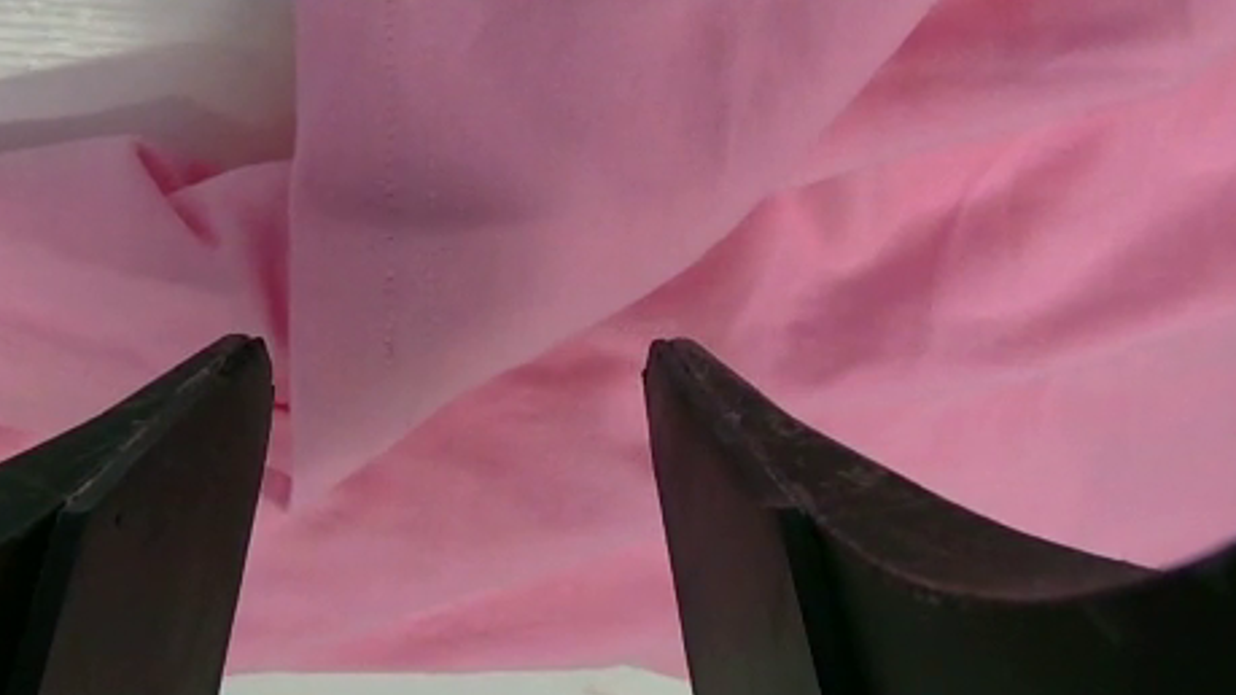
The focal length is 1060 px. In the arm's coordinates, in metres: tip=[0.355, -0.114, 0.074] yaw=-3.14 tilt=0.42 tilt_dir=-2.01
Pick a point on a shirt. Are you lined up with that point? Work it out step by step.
Shirt: at (706, 63)
Spot straight below the gripper: (429, 256)
Gap right in the image ≈ 0.047 m
Gap up in the image ≈ 0.029 m
Image right, in the arm's axes = (cos(yaw), sin(yaw)) = (cos(-3.14), sin(-3.14)) = (-1.000, -0.002)
Image up, in the arm's axes = (-sin(yaw), cos(yaw)) = (0.002, -1.000)
Move = gap right × image right + gap up × image up = 0.047 × (-1.000, -0.002) + 0.029 × (0.002, -1.000) = (-0.047, -0.029) m
Target = tip + move = (0.355, -0.114) + (-0.047, -0.029) = (0.308, -0.143) m
Length of the move = √((-0.047)² + (-0.029)²) = 0.055 m
Lined up (within 0.02 m)? 0.055 ≥ 0.02, so no
